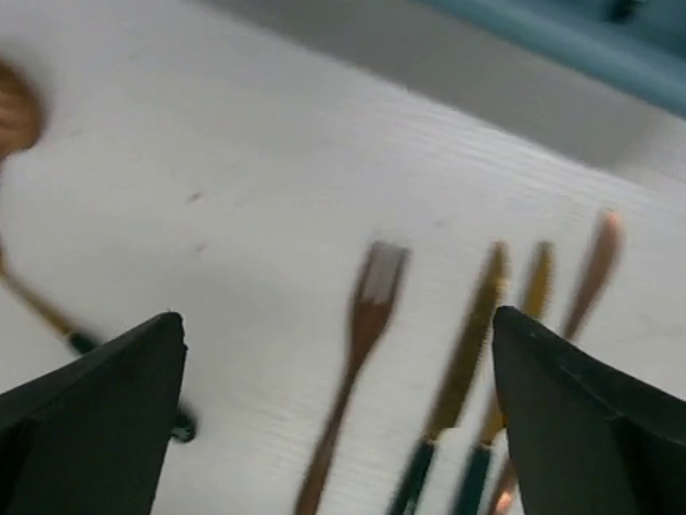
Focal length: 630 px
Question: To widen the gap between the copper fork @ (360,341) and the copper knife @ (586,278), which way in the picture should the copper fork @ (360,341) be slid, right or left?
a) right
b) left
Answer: b)

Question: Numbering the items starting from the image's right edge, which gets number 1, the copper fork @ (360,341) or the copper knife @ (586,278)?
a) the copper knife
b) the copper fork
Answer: a)

